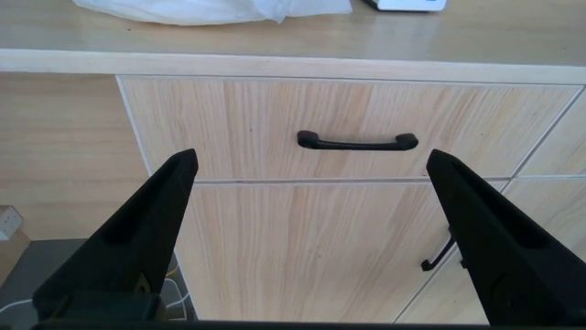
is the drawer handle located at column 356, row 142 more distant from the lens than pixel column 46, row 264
no

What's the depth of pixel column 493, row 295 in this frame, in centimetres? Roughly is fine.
~9 cm

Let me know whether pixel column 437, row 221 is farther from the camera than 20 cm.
yes

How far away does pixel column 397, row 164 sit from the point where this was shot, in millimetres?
~345 mm

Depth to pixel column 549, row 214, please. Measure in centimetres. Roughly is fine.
~45 cm

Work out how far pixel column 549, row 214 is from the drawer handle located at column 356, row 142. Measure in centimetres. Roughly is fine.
~34 cm

